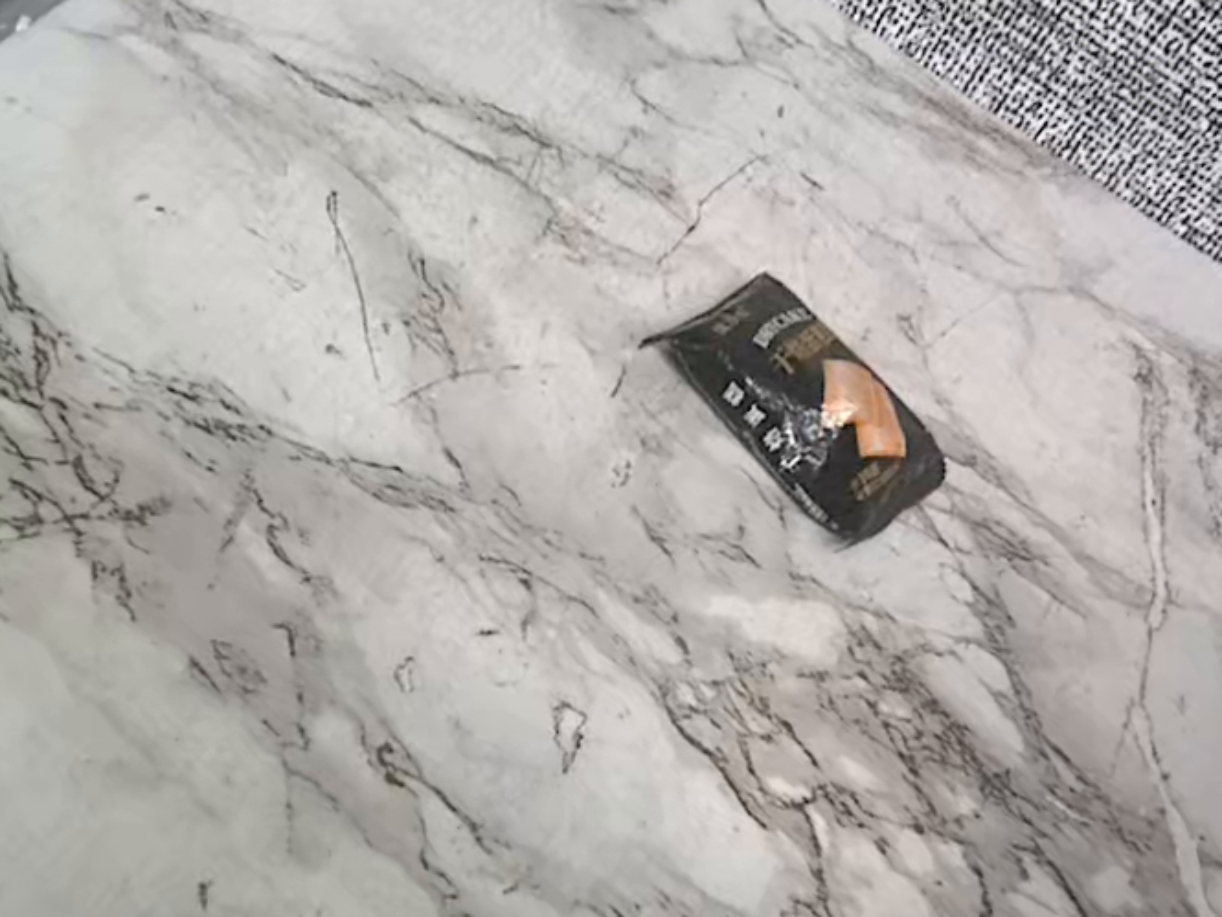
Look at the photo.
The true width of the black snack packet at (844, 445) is 0.037 metres.
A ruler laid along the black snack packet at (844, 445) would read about 0.072 metres.
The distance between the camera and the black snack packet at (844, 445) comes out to 0.320 metres.
